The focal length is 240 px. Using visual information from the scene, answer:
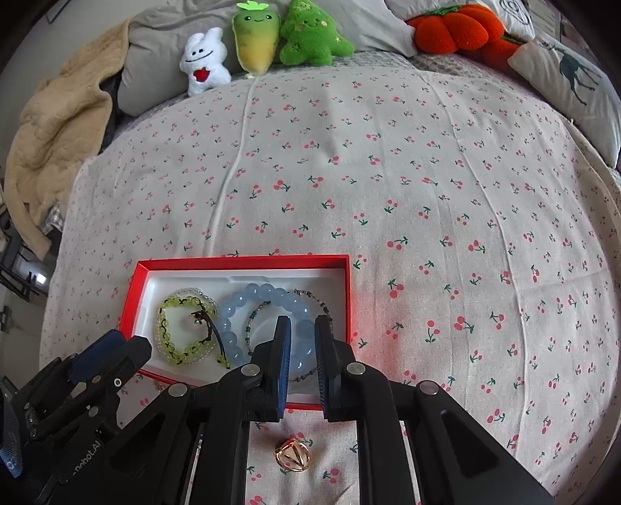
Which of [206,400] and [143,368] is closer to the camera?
[206,400]

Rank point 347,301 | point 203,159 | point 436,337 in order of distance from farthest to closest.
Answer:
1. point 203,159
2. point 436,337
3. point 347,301

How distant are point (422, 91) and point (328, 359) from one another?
15.24 inches

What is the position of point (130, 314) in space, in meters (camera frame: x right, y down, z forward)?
(-0.148, 0.044, 0.161)

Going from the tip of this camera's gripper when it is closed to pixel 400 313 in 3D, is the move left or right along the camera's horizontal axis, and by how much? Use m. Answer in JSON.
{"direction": "right", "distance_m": 0.074}

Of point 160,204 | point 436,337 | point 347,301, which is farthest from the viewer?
point 160,204

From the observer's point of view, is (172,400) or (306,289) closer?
(172,400)

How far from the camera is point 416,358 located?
15.3cm

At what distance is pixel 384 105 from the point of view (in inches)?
10.47

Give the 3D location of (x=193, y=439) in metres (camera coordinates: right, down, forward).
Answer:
(-0.034, 0.054, 0.052)

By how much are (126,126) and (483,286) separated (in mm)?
1018

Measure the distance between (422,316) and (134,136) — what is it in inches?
22.67

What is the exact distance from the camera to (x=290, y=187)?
23.9 centimetres

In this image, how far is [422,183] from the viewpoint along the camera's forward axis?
21.9 cm

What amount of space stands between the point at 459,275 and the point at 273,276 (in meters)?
0.155

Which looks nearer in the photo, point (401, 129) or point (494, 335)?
point (494, 335)

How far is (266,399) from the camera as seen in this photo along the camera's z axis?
0.065 m

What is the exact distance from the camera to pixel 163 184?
0.994 feet

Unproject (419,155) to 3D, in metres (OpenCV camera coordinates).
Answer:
(0.138, -0.128, 0.241)

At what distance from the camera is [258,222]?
0.236 meters

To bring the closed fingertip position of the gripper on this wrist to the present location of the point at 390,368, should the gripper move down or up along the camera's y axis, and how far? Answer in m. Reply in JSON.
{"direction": "down", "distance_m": 0.041}

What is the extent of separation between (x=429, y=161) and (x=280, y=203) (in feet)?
0.596

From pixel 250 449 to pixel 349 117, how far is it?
0.375 m

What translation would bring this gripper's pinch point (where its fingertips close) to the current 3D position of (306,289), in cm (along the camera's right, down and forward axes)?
(0.0, -1.8, 3.0)

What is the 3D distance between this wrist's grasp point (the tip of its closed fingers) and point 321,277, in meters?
0.041

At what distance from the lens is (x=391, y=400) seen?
0.058 metres

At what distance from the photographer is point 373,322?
17.7 cm
